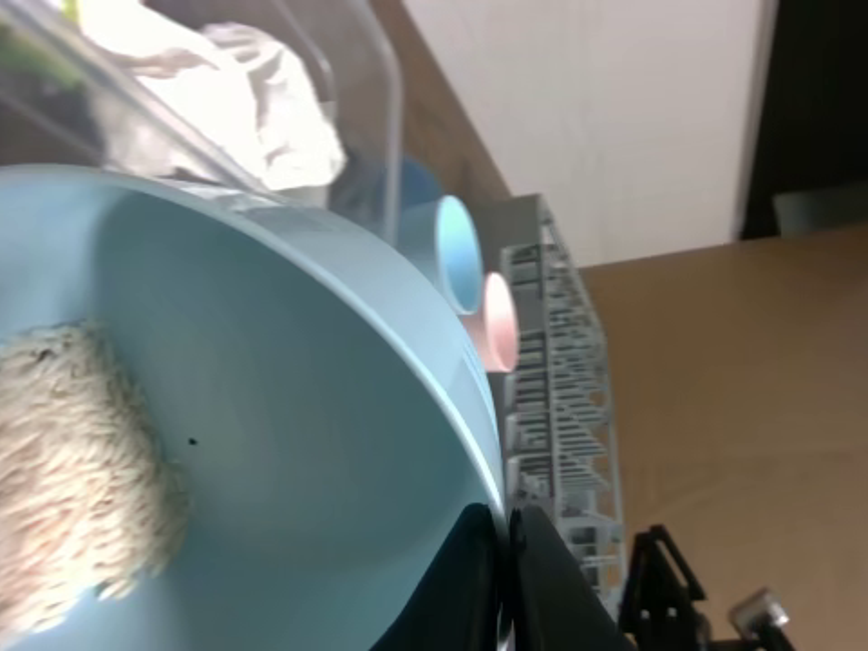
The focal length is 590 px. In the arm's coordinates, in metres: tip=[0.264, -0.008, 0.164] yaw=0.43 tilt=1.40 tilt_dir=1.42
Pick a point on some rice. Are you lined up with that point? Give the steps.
Rice: at (47, 489)
Going straight down, the gripper lands at: (30, 553)
Error right in the image ~ -0.003 m
Error up in the image ~ 0.012 m
Image right, in the arm's axes = (cos(yaw), sin(yaw)) = (cos(0.43), sin(0.43)) = (0.909, 0.417)
Image up, in the arm's axes = (-sin(yaw), cos(yaw)) = (-0.417, 0.909)
Move = error right * image right + error up * image up = -0.003 * (0.909, 0.417) + 0.012 * (-0.417, 0.909) = (-0.008, 0.010) m
Goal = tip + move = (0.264, -0.008) + (-0.008, 0.010) = (0.256, 0.002) m
Length of the move = sqrt((-0.008)**2 + 0.010**2) = 0.013 m
Lined up (within 0.02 m)? 0.013 < 0.02, so yes
